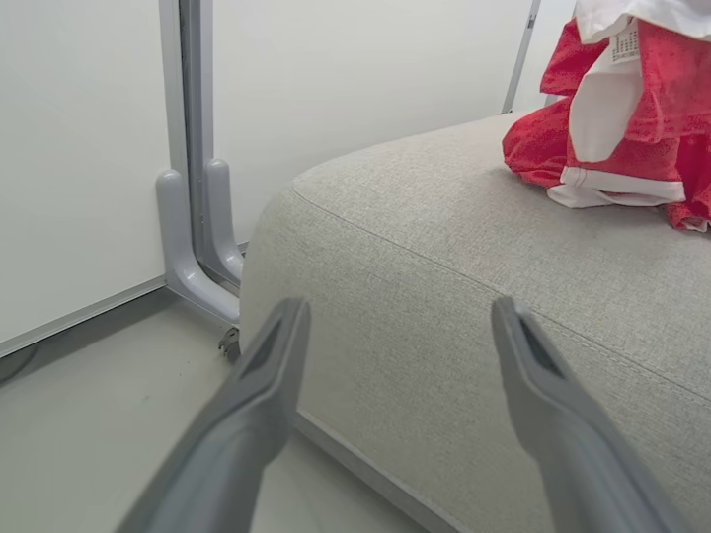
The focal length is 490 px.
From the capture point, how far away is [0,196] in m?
0.552

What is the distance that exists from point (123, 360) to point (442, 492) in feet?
1.677

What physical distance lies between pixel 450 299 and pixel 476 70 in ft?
3.464

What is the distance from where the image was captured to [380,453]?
44.5cm

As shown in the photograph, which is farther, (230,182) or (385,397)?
(230,182)

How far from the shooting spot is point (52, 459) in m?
0.580

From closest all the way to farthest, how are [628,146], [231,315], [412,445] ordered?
[628,146] → [412,445] → [231,315]

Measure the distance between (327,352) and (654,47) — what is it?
34.7cm

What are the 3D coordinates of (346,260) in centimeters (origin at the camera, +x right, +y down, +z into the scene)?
(-0.7, -0.5, 41.6)

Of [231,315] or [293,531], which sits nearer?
[293,531]

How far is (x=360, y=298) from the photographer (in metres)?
0.406

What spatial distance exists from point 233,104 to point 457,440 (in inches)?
22.96

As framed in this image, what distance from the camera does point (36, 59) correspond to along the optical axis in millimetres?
524

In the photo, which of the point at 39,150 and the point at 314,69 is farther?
the point at 314,69

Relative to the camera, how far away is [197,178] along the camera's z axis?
2.458 ft

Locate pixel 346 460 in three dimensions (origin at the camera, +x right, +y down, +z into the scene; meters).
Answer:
(-0.009, 0.210, 0.520)

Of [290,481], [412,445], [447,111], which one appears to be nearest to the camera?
[412,445]

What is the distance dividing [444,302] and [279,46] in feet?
1.832

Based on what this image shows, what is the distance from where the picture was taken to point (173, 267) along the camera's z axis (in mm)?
766

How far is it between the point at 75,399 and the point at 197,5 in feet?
1.722

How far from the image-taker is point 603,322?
12.36 inches

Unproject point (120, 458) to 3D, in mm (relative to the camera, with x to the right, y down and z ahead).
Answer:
(-272, 225, 590)

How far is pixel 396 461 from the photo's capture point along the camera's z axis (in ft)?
1.422
